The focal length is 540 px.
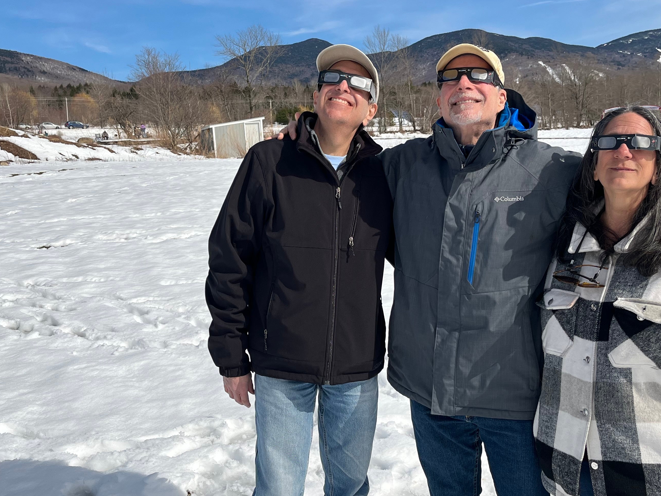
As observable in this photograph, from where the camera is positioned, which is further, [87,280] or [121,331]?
[87,280]

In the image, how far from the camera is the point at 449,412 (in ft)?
6.26

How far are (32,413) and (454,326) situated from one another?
3.04m

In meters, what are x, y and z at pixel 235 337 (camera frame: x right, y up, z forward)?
(-0.36, -0.34, 2.08)

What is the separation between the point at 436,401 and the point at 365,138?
1.04m

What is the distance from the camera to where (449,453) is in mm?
2044

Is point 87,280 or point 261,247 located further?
point 87,280

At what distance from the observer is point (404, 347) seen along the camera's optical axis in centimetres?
206

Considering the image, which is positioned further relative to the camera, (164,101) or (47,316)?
(164,101)

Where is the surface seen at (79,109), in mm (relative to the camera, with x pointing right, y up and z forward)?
(-28221, 15566, 61590)

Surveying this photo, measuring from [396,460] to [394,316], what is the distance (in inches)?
54.5

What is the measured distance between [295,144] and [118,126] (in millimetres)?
51450

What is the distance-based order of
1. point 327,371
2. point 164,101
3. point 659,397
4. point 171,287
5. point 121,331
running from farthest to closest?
point 164,101, point 171,287, point 121,331, point 327,371, point 659,397

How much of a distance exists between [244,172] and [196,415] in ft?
7.03

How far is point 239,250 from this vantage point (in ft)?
6.77

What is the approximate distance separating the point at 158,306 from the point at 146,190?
8.34 m

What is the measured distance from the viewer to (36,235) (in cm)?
865

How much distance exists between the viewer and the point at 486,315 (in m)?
1.85

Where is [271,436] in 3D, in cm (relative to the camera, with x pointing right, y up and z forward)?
(-22, -70, 204)

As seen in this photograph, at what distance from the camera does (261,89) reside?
166ft

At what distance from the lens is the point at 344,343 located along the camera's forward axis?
79.9 inches

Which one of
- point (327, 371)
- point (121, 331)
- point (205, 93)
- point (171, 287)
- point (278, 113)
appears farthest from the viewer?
point (278, 113)

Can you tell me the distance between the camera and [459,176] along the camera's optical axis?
192 cm
